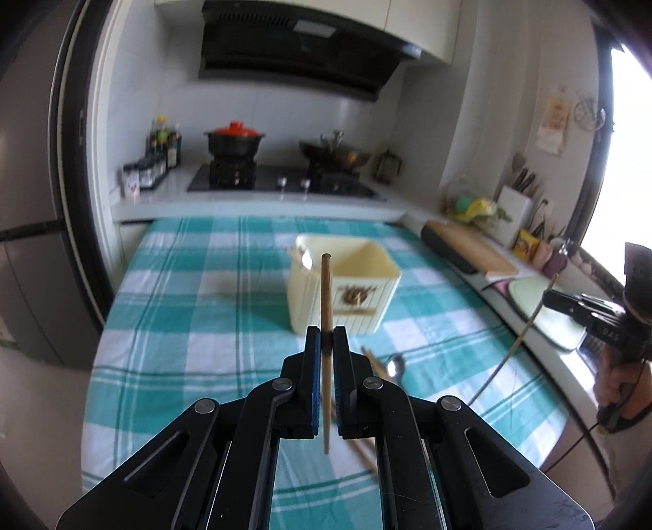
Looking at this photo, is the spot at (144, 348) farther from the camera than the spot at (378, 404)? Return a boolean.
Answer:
true
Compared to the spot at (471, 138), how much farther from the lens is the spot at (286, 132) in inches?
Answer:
9.0 inches
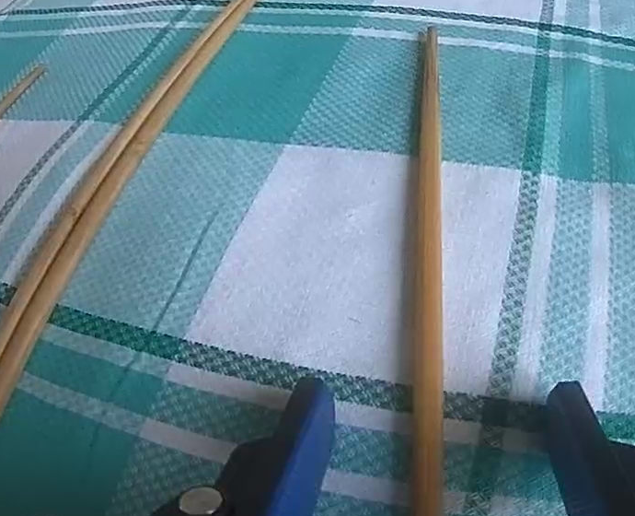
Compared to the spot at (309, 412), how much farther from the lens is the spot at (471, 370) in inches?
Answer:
0.9 inches
